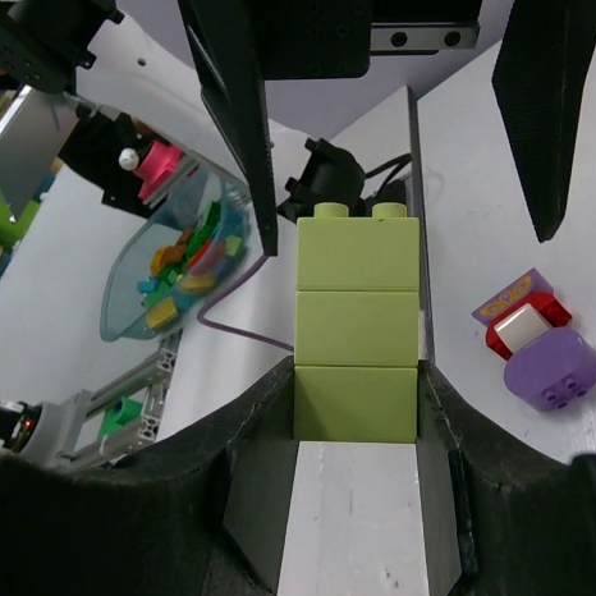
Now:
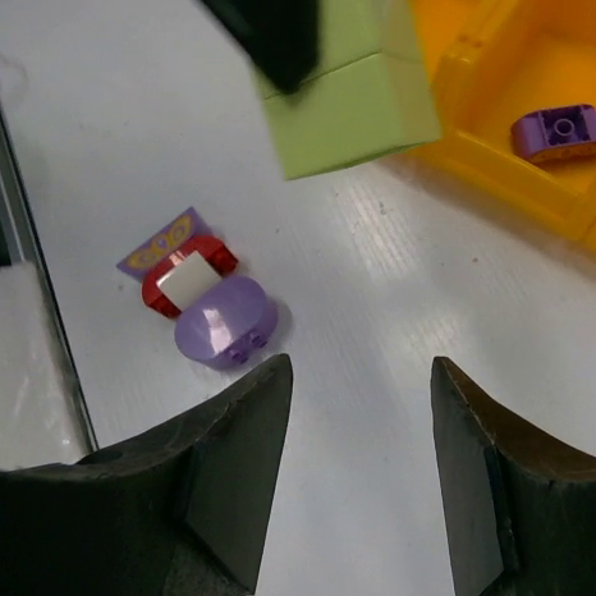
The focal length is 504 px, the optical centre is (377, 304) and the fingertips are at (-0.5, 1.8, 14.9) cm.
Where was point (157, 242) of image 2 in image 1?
[503, 296]
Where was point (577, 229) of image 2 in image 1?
out of view
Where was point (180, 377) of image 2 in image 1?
[508, 412]
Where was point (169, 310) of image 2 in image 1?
[504, 352]
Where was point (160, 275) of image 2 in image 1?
[498, 321]
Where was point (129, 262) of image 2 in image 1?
[481, 311]
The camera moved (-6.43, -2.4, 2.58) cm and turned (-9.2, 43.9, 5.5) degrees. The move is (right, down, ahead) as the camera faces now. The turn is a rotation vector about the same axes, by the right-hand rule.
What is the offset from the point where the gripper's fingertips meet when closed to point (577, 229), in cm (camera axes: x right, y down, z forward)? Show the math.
In image 1: out of view, so can't triangulate
Estimated depth ≈ 31.5 cm
Right of the camera = (x − centre x) × depth / focal length = (577 − 377) × 31.5 / 504 = 12.5 cm
Down from the camera = (y − centre y) × depth / focal length = (229 − 304) × 31.5 / 504 = -4.7 cm
From the fingertips = (right, down, depth) − fingertips = (12.5, -4.7, 31.5) − (-0.5, 1.8, 14.9) = (13.0, -6.5, 16.6) cm
Would the fingertips close on that exact spot? no
